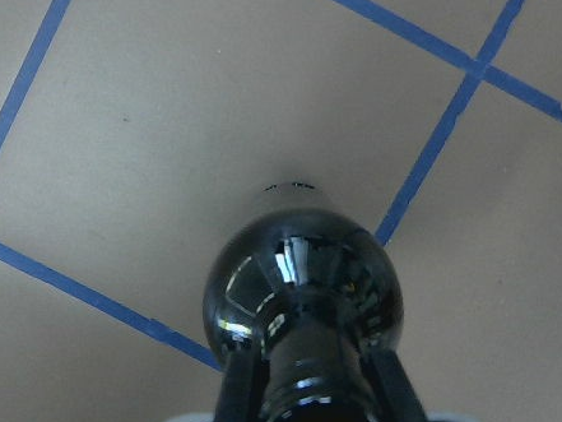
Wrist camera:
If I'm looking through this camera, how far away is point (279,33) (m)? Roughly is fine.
0.35 m from the camera.
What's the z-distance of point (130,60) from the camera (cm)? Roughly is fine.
Somewhere near 35 cm.
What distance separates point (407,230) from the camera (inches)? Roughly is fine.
Approximately 15 in.
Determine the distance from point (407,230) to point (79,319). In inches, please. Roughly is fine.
~9 in
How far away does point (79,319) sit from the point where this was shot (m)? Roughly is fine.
0.38 m from the camera.
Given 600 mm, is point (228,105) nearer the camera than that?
yes
